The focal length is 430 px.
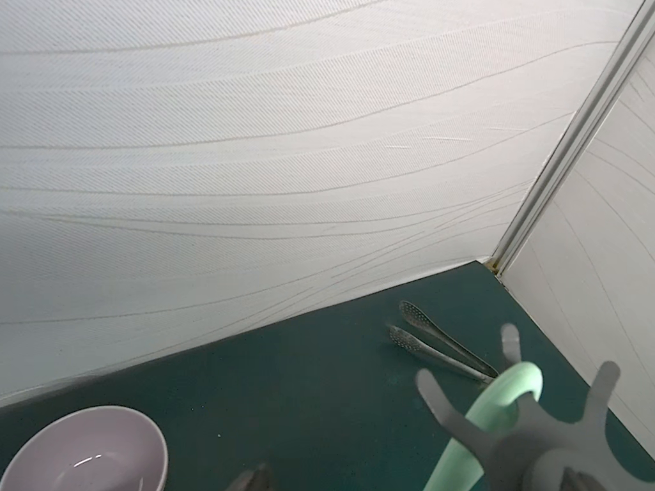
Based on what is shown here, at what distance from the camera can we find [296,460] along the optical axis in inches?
19.12

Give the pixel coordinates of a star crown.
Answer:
(512,475)

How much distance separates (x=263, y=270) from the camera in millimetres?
543

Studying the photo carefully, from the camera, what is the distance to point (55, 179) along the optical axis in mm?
372

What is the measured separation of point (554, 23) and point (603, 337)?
47.1 centimetres

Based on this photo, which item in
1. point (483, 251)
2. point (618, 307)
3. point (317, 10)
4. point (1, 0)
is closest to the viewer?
point (1, 0)

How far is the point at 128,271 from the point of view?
0.459 meters

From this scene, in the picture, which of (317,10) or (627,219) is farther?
(627,219)

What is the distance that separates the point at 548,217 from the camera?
0.707m

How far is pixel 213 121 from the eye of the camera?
0.389m

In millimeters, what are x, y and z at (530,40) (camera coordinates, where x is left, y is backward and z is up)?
(-238, -469, 225)

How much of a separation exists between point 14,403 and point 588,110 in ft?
2.581

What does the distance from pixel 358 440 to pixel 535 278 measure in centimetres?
45.7

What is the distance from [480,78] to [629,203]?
320 millimetres

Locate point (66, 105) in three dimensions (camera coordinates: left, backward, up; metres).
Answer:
(0.172, -0.340, 0.089)

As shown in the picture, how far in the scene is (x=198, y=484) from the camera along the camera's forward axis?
45.8 cm

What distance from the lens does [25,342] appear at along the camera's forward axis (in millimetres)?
465

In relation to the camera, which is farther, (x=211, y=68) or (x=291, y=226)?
(x=291, y=226)
